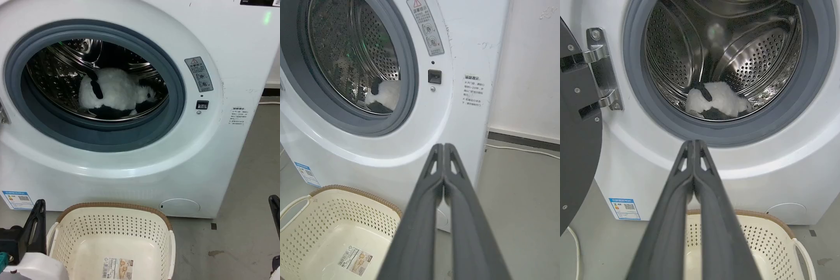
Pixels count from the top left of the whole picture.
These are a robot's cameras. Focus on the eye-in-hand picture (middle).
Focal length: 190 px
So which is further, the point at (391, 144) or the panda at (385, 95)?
The panda at (385, 95)
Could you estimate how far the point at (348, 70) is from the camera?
Approximately 54.6 cm
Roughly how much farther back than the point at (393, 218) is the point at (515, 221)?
Approximately 7.8 cm
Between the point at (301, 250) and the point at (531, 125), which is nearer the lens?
The point at (301, 250)
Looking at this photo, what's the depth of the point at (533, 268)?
Approximately 47.9 cm
